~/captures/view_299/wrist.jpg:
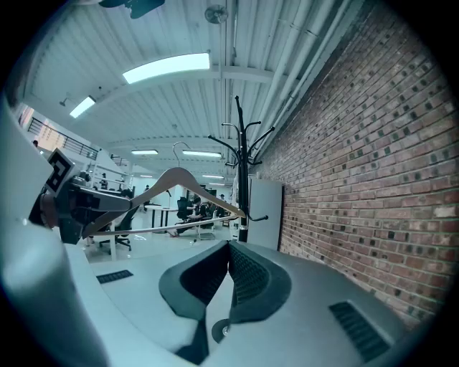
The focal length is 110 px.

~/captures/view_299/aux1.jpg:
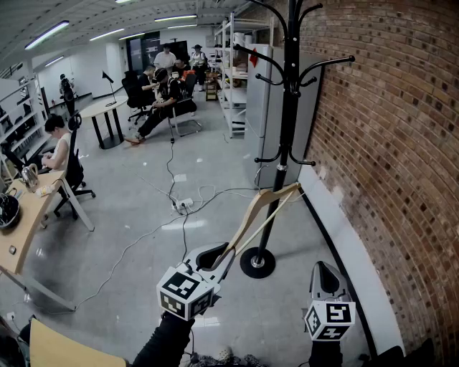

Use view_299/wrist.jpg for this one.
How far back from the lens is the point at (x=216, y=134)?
2.98 meters
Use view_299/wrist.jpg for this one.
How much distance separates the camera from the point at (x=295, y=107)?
1.36 meters
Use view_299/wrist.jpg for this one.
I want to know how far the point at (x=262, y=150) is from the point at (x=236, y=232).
2.45 meters
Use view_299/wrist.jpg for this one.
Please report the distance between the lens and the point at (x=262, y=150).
3.00 meters
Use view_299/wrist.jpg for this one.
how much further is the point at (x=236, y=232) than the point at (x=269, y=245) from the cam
1.38 meters
